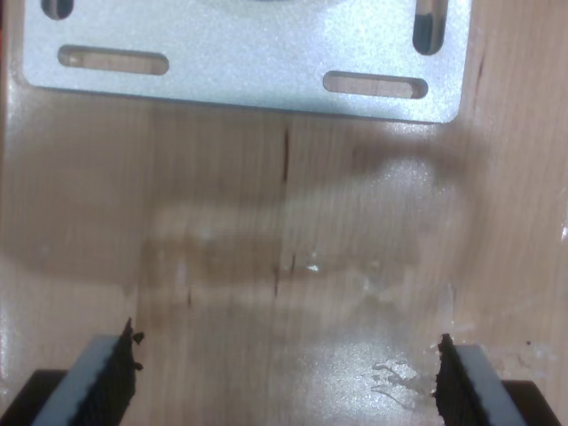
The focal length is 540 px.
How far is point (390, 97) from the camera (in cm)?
16.9
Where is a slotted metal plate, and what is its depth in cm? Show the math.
Location: (248, 53)
Endpoints: (19, 61), (464, 61)
Size in the image = 464 − 19 = 445 px
True size ≈ 13.5 cm
Depth = focal length × true size / size in the image = 540 × 13.5 / 445 = 16.4 cm
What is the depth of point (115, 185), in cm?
17.3
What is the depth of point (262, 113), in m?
0.17
